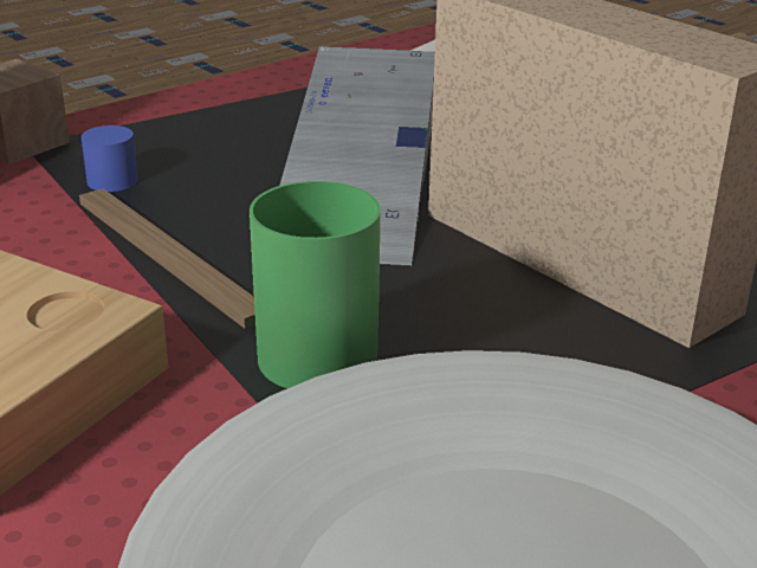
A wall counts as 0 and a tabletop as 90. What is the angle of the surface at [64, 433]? 0 degrees
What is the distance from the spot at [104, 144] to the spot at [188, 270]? 11.6 cm
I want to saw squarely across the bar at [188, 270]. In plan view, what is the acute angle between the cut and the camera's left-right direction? 40 degrees
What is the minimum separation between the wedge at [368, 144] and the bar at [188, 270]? 2.9 cm
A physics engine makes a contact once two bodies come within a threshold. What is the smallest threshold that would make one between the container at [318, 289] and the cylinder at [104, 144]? 17.7 cm
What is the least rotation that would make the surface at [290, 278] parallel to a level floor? 90 degrees
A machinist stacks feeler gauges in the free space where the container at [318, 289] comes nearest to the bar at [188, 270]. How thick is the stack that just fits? 1.3 cm
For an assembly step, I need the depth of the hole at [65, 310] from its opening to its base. 0.3 cm
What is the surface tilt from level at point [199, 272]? 0 degrees
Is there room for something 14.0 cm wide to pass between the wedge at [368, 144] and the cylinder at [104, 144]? no
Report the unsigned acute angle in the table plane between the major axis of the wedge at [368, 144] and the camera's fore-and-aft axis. 5 degrees
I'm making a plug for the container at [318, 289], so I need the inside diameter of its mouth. 5.0 cm
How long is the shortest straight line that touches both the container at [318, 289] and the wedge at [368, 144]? 6.1 cm
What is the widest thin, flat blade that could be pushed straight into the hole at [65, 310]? 3.1 cm
